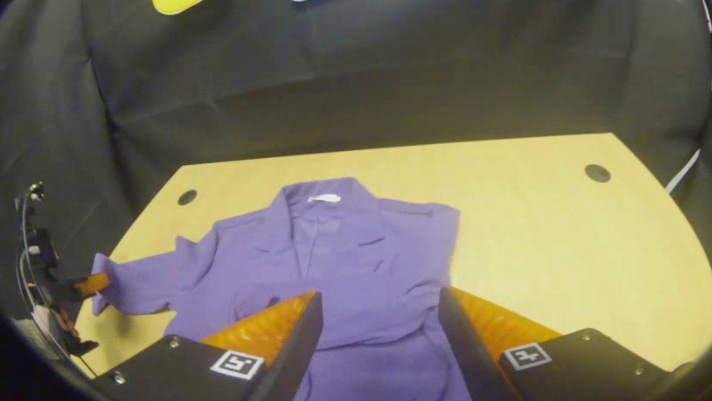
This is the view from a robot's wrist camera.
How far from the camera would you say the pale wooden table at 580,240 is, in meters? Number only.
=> 0.293
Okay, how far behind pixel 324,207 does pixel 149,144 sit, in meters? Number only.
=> 0.207
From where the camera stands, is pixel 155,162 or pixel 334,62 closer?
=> pixel 334,62
